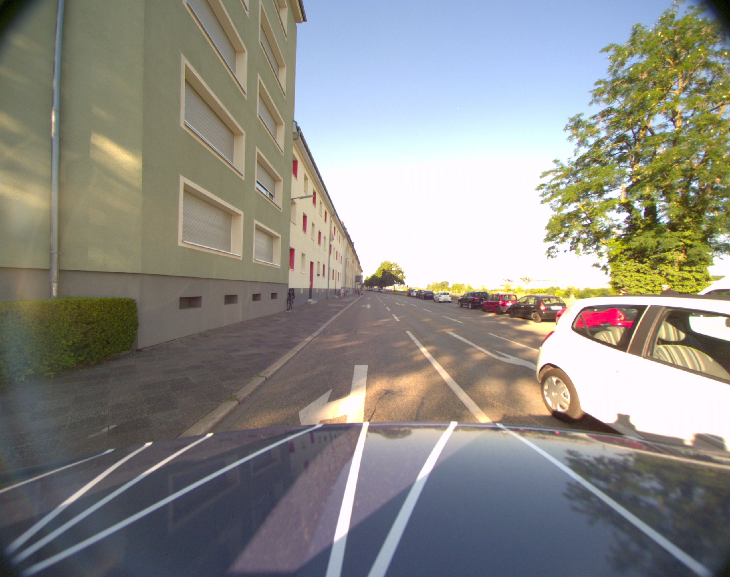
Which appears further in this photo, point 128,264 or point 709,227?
point 709,227

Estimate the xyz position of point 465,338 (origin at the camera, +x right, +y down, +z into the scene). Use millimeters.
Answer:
(3382, 1686, 8762)

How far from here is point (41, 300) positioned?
15.1ft

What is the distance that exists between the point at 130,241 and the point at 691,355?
8628mm

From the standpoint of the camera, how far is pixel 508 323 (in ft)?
45.3

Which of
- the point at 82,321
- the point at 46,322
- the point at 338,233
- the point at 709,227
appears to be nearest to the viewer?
the point at 46,322

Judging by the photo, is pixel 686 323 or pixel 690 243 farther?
pixel 690 243

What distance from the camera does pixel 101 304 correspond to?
16.5 ft

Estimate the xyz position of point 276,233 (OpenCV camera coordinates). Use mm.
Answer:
(-4371, -2693, 12903)

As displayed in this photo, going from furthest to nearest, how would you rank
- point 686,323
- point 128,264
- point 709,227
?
point 709,227 → point 128,264 → point 686,323

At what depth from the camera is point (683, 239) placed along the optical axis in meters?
13.1

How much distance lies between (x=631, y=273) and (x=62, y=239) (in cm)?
2263

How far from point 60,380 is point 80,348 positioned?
52 cm

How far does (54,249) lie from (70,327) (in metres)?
1.76

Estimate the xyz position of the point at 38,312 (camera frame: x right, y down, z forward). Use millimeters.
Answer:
(-4800, 349, 3833)

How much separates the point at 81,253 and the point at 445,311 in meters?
19.6

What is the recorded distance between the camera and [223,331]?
8.53 metres

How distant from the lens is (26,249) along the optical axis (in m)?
4.48

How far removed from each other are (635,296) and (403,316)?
36.8 ft

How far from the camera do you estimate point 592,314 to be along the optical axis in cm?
283

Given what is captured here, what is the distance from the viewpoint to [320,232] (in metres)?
25.6

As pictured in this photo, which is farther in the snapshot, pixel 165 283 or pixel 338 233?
pixel 338 233

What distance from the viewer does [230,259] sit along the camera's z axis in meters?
8.80
